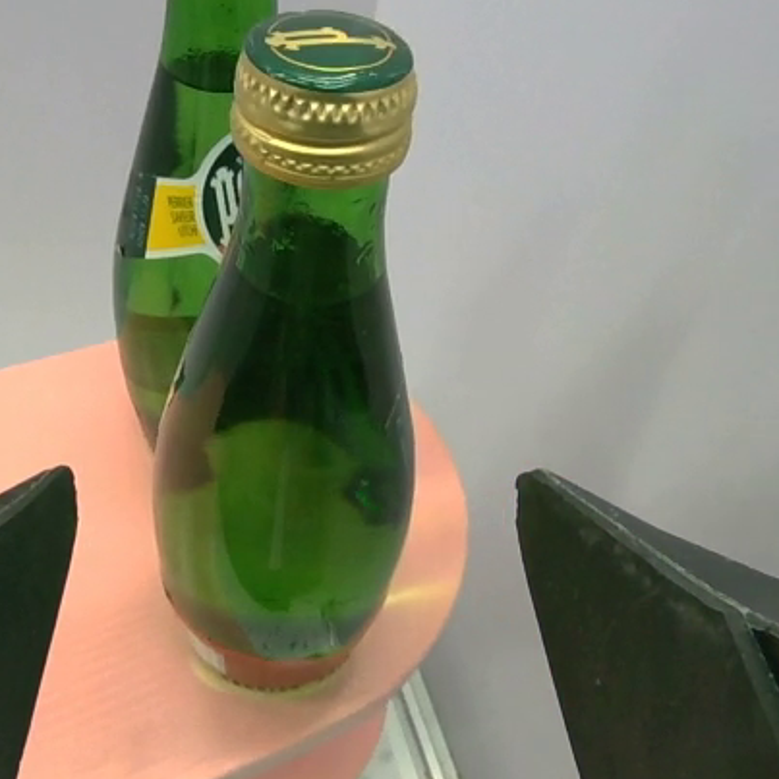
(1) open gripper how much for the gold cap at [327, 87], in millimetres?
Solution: 26 millimetres
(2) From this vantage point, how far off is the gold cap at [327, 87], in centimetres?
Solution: 10.2 centimetres
